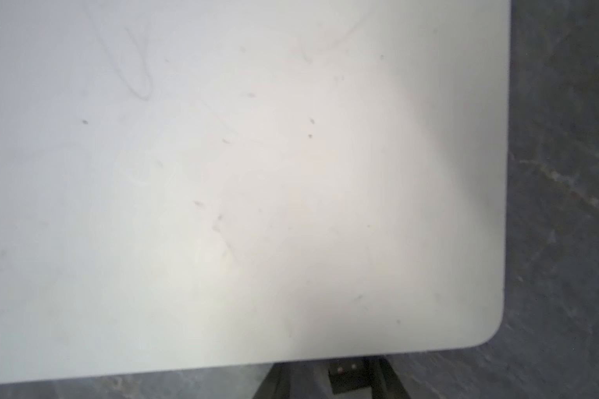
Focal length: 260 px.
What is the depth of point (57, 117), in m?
0.07
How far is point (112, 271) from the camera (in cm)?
7.9
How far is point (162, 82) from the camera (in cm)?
7.2
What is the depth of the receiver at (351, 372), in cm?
9.1
